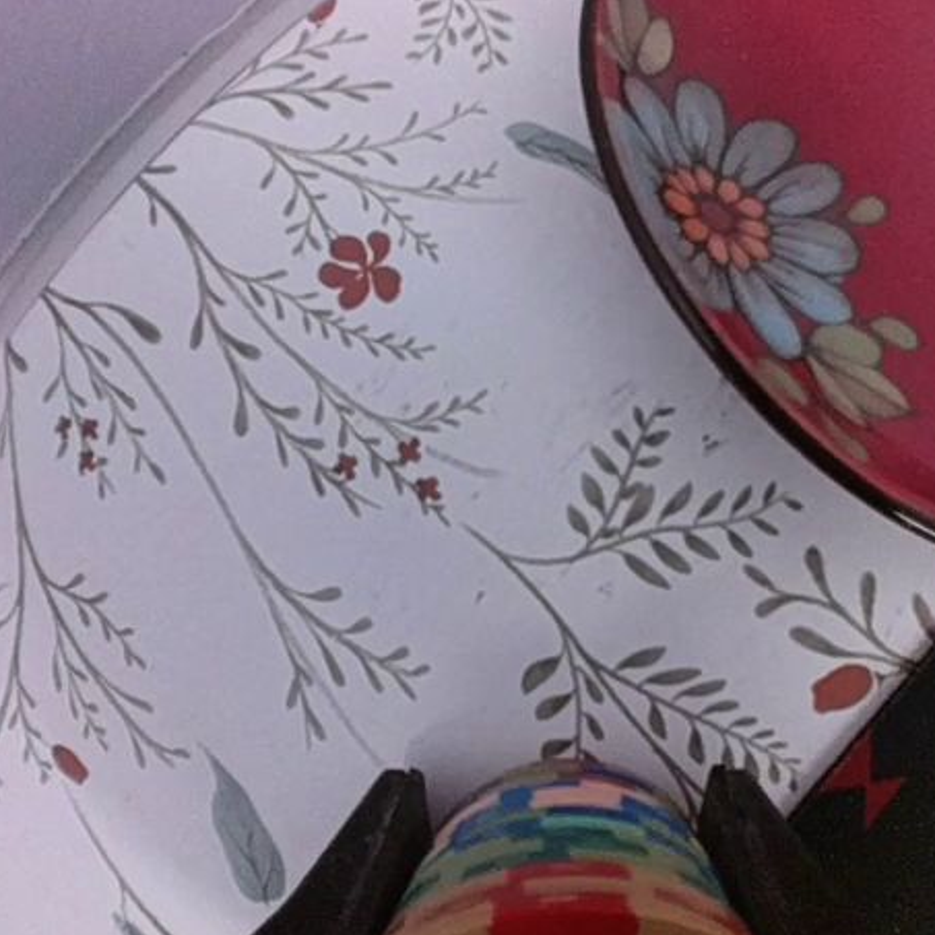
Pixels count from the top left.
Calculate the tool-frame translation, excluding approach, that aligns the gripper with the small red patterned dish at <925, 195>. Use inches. It's 2.5 inches to the right and 3.2 inches up in the gripper's frame.
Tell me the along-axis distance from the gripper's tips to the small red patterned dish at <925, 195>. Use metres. About 0.054 metres, forward only.
